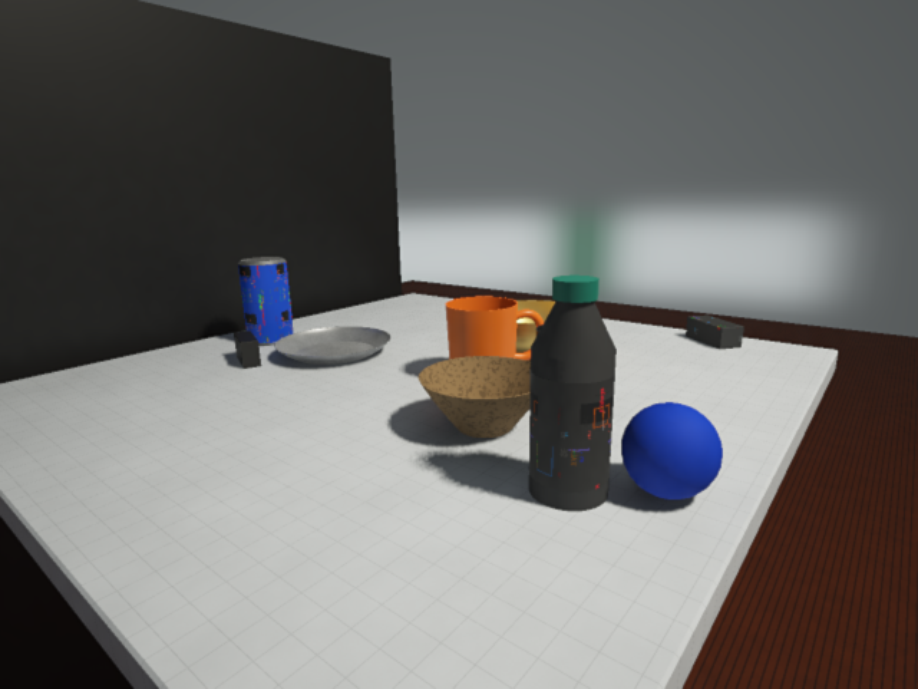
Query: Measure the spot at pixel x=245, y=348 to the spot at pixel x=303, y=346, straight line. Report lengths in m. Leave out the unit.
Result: 0.099
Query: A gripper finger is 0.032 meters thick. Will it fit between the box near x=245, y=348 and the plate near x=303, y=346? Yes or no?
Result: No
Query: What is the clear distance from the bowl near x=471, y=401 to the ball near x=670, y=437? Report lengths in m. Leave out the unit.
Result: 0.082
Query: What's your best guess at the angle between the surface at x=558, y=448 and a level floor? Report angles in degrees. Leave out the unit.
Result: 90
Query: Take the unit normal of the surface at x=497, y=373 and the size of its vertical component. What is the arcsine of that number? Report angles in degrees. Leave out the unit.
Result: 34
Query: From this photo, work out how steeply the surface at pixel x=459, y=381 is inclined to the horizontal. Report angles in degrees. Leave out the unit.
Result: 55
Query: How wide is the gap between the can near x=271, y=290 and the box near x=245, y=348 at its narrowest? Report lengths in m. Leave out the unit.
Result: 0.041
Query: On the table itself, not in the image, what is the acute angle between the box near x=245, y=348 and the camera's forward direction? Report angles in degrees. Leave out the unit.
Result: 28
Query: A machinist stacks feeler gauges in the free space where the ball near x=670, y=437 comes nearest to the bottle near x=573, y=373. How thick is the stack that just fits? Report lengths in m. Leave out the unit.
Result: 0.008
